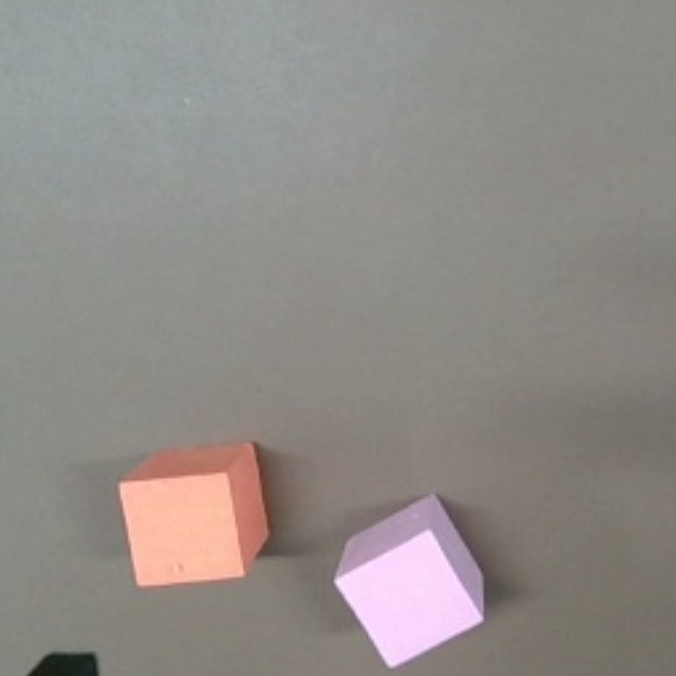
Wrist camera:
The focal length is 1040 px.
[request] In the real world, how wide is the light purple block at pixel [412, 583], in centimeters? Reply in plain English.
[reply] Side to side, the width of the light purple block at pixel [412, 583] is about 6.7 cm.
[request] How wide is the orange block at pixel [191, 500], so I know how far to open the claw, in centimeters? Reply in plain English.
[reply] The orange block at pixel [191, 500] measures 7.4 cm across.
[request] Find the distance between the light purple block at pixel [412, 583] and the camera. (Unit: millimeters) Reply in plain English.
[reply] The light purple block at pixel [412, 583] lies at roughly 558 mm from the camera.
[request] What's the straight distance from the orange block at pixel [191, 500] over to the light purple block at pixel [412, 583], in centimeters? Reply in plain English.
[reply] The distance separating the orange block at pixel [191, 500] and the light purple block at pixel [412, 583] is roughly 12.7 cm.
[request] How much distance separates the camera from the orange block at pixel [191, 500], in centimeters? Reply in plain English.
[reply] Along the camera's viewing axis, the orange block at pixel [191, 500] is 55.3 cm out.
